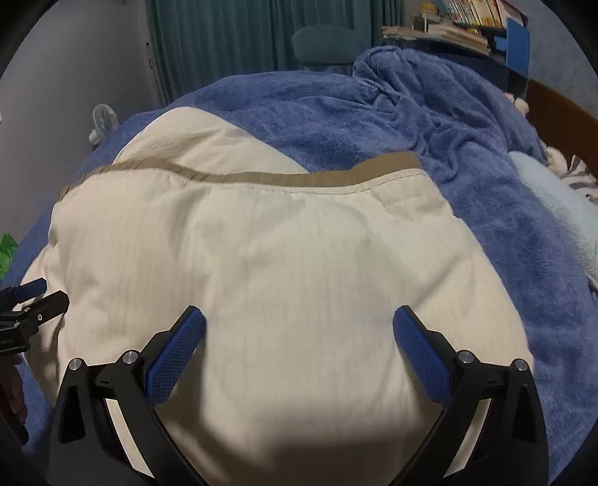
hey which is further back, point (403, 108) or point (262, 87)
Return JSON.
Answer: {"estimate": "point (262, 87)"}
Tell me the distance from the camera to point (407, 85). Answer in cm. Return JSON.
Answer: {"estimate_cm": 44.5}
How much further from the lens than point (155, 135) is point (293, 77), in cm? Return JSON.
Answer: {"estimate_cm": 34.8}
Compute the depth of point (266, 57) in camera coordinates. Answer in cm. Return JSON.
Answer: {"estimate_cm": 151.9}
Could you estimate how far point (279, 236) is from the camera, in cm? Return JSON.
Answer: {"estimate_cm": 15.0}
